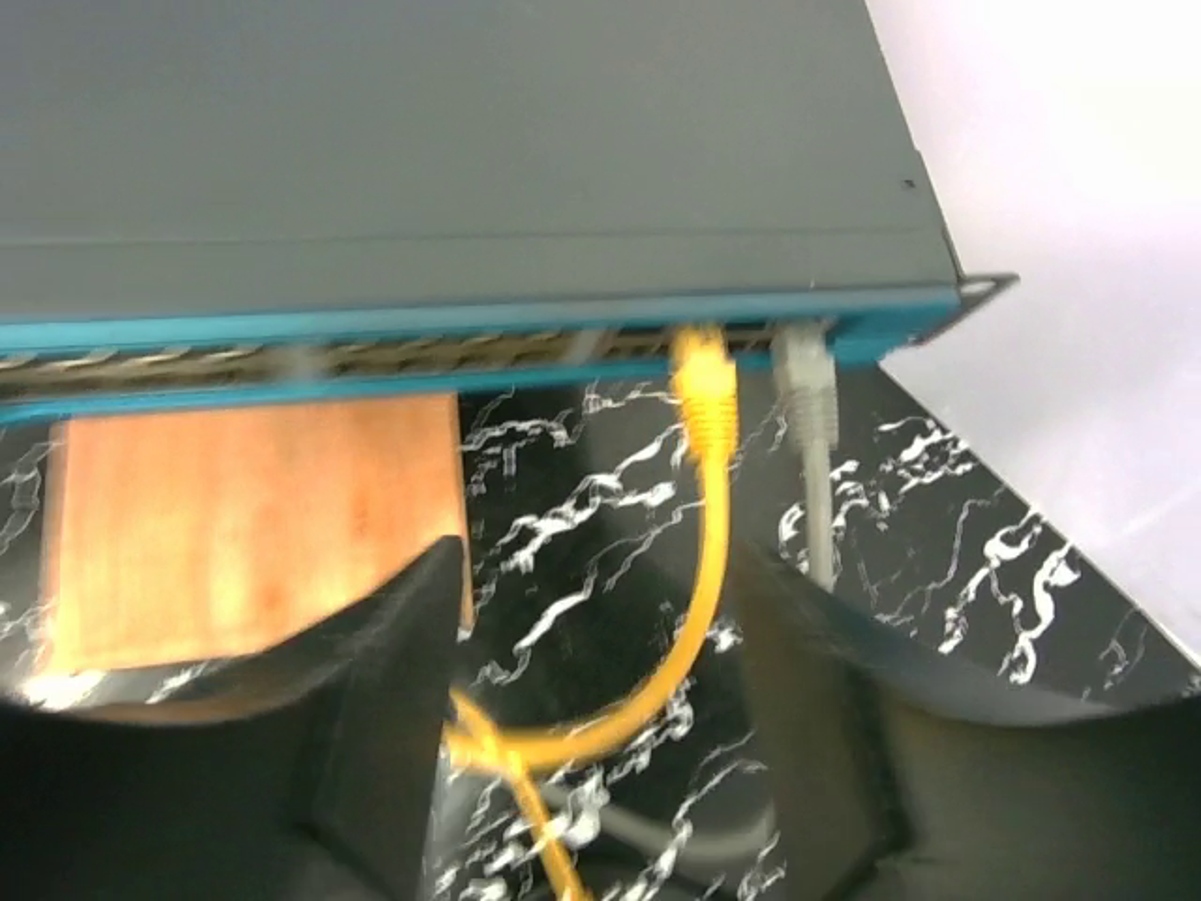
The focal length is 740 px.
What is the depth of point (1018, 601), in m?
0.49
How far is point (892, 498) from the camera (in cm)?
49.7
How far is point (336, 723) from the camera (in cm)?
7.5
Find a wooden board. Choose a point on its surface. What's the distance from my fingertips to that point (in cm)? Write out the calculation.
Where the fingertips would meet: at (599, 554), depth ≈ 14.9 cm
Wooden board: at (218, 530), depth ≈ 41.5 cm
Ahead = object depth - fingertip depth = 41.5 - 14.9 = 26.6 cm
Right of the fingertips ≈ -21.9 cm
Down from the fingertips ≈ 2.1 cm
Distance = √(ahead² + right² + down²) = √(26.6² + (-21.9)² + 2.1²) = 34.5 cm
